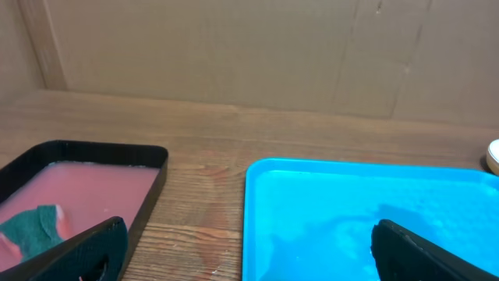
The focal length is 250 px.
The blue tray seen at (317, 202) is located twenty-seven centimetres from the end effector's fingertips.
